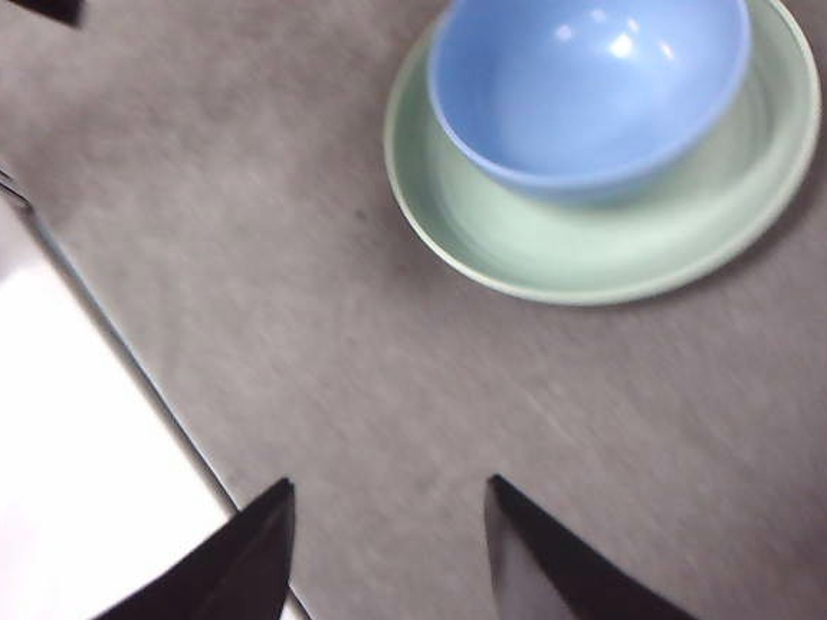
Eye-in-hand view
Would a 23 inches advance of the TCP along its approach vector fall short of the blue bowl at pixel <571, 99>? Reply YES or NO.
NO.
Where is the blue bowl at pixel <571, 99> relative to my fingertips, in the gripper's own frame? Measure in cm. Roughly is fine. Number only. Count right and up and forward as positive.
+10, +7, +26
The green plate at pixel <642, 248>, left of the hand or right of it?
right
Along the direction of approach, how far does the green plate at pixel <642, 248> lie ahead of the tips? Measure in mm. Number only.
192
